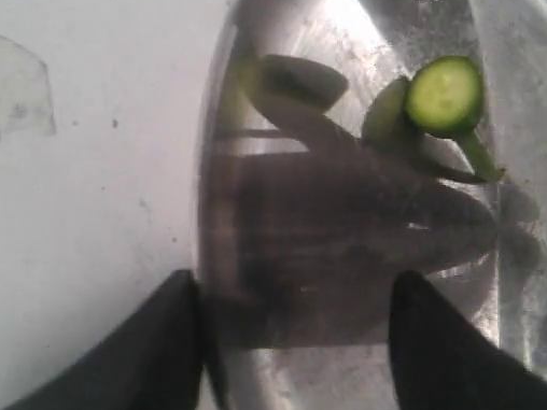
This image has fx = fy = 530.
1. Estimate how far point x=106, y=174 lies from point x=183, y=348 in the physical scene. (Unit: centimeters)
About 4.4 cm.
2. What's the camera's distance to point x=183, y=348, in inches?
About 4.0 in.
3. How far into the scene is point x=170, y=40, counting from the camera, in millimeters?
About 130 mm.
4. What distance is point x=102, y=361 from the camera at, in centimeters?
About 8.3 cm.
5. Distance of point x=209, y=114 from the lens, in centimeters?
About 12.8 cm.
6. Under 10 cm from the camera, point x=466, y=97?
No.
